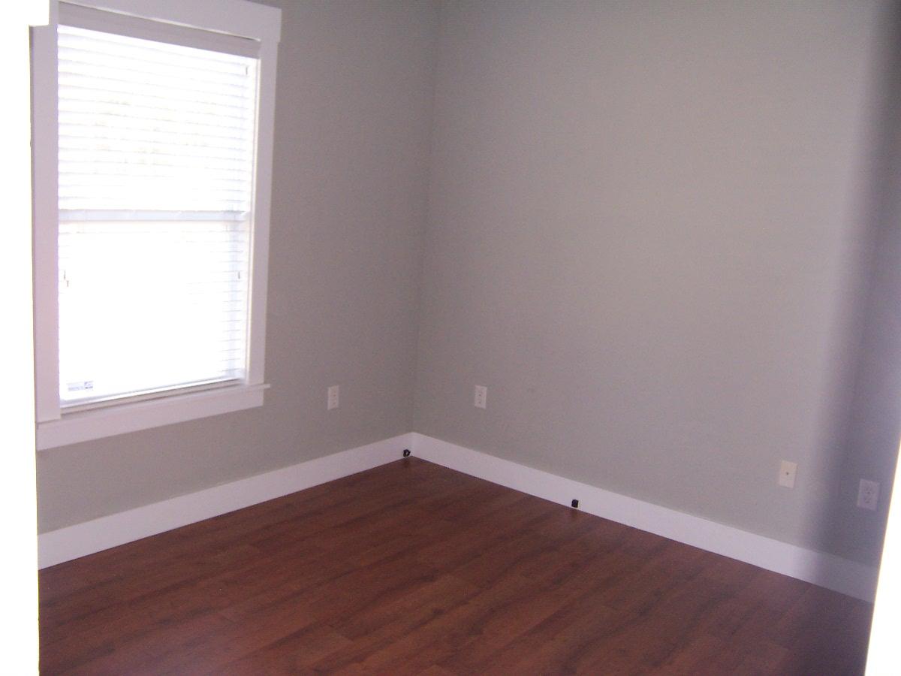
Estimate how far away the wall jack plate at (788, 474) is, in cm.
355.6
